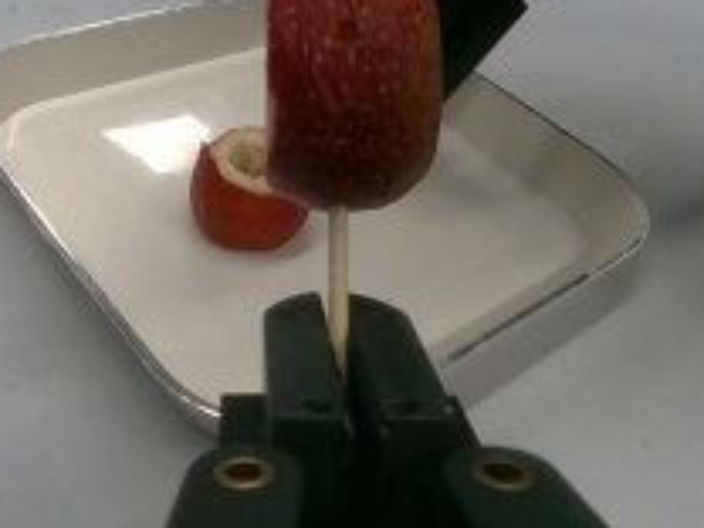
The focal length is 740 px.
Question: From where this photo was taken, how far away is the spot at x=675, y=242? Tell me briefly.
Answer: Roughly 0.237 metres.

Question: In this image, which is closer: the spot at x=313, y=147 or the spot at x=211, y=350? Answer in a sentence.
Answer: The spot at x=313, y=147 is closer to the camera.

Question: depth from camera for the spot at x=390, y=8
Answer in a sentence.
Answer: It's about 0.087 metres away.

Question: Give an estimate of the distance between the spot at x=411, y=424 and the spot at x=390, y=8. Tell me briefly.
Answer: Roughly 0.047 metres.

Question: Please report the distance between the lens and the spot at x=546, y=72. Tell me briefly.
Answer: About 0.302 metres from the camera.

